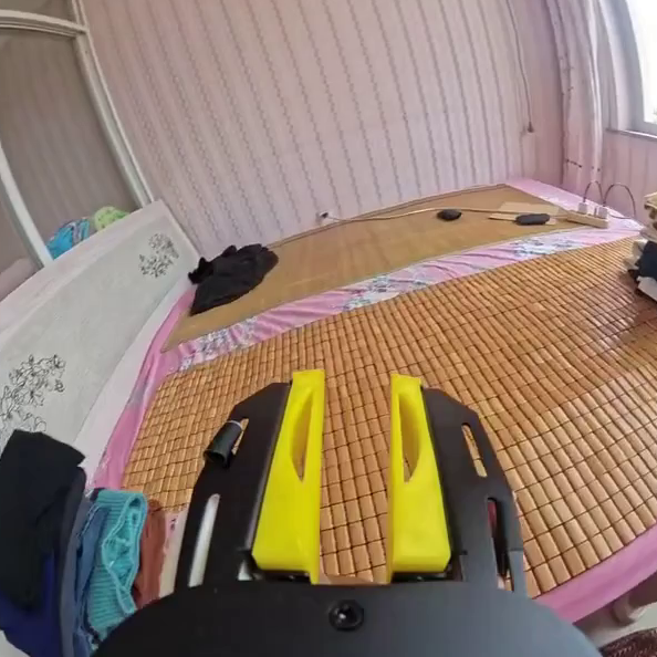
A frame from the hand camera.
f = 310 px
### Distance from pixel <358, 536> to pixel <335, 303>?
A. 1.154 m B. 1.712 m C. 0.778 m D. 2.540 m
C

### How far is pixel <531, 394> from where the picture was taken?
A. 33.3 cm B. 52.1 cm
B

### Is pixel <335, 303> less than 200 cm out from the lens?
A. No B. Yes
B

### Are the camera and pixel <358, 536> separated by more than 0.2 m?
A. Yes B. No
A

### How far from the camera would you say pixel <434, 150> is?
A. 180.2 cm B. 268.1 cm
A

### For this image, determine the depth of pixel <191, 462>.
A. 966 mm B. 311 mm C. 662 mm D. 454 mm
C

